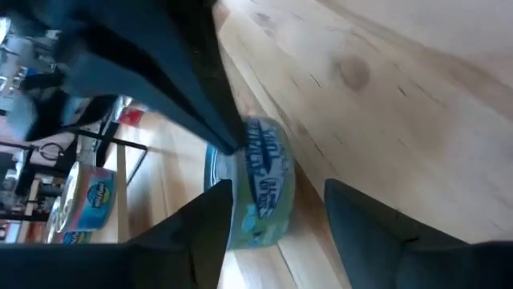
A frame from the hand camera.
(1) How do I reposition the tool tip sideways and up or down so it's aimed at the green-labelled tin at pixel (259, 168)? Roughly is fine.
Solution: left: 0.01 m; up: 0.00 m
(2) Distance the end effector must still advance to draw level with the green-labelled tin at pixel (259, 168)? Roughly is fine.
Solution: 0.02 m
